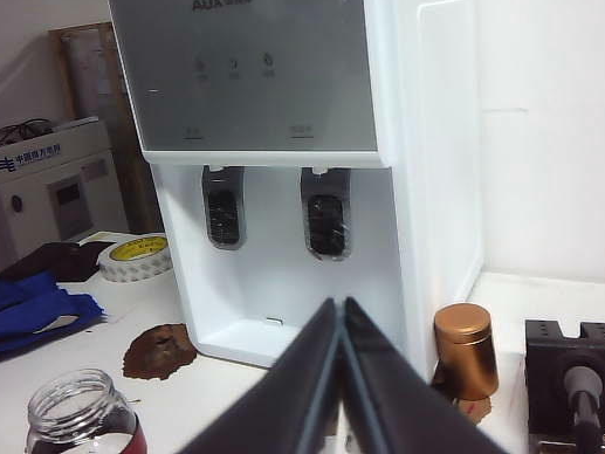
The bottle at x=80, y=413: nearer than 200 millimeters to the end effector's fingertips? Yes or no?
No
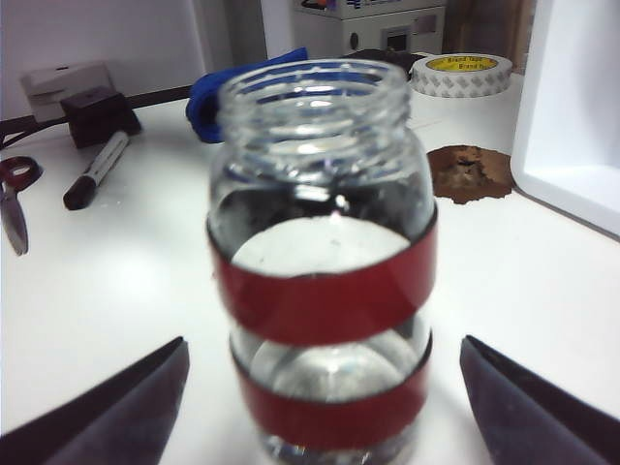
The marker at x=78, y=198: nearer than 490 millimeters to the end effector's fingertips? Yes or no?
Yes
